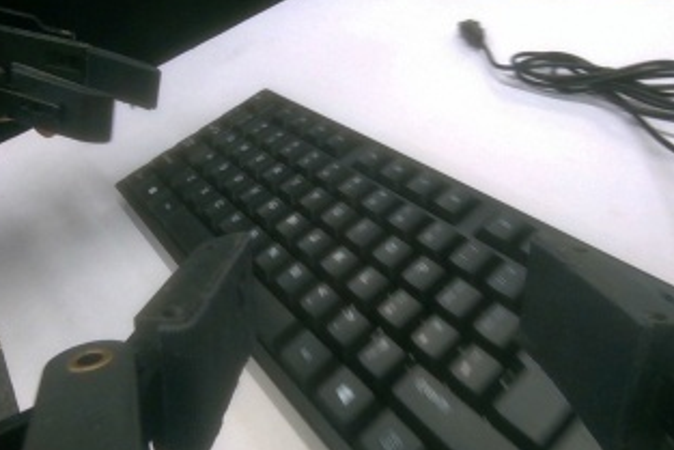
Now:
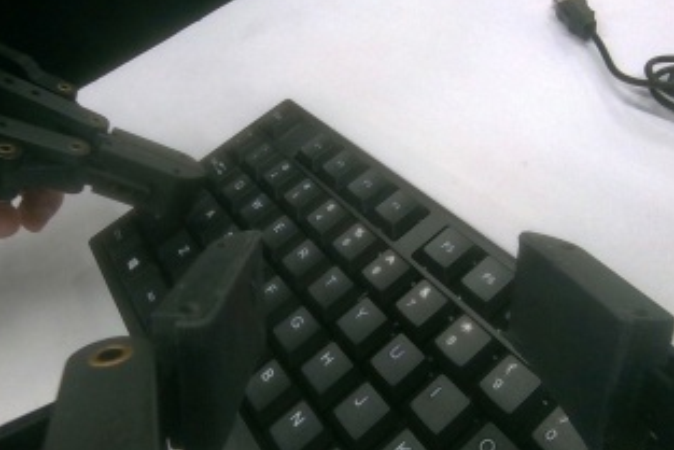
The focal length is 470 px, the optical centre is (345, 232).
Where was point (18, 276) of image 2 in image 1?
[55, 218]
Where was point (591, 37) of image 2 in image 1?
[481, 46]
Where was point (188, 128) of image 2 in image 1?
[187, 117]
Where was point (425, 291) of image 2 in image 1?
[357, 180]
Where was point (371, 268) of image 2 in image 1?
[323, 172]
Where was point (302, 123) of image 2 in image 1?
[277, 103]
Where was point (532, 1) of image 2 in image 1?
[443, 26]
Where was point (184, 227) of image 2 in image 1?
[189, 165]
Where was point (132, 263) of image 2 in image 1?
[151, 190]
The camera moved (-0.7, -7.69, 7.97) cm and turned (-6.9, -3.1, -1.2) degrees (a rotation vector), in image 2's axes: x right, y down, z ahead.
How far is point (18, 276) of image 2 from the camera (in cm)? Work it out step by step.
Match in image 1: (55, 218)
Lens distortion: small
With the camera's turn undone = (55, 218) rotated by (6.9, 3.1, 1.2) degrees = (87, 156)
Parallax in y = 156 − 276 = -120 px
Pixels from centre = 156 − 232 = -76 px
Depth = (focal length × move down − pixels from centre × move ahead) / parallax = (470 × (-7.69) − (-76) × 7.97) / (-120) = (-3614.3 − (-605.72)) / (-120) = -3008.58 / (-120) = 25.1 cm
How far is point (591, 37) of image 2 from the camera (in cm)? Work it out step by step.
Match in image 1: (481, 46)
Lens distortion: small
With the camera's turn undone = (481, 46) rotated by (6.9, 3.1, 1.2) degrees = (523, -24)
Parallax in x = 523 − 591 = -68 px
Pixels from centre = 523 − 345 = 178 px
Depth = (focal length × move right − pixels from centre × move ahead) / parallax = (470 × (-0.7) − 178 × 7.97) / (-68) = (-329 − 1418.66) / (-68) = -1747.66 / (-68) = 25.7 cm
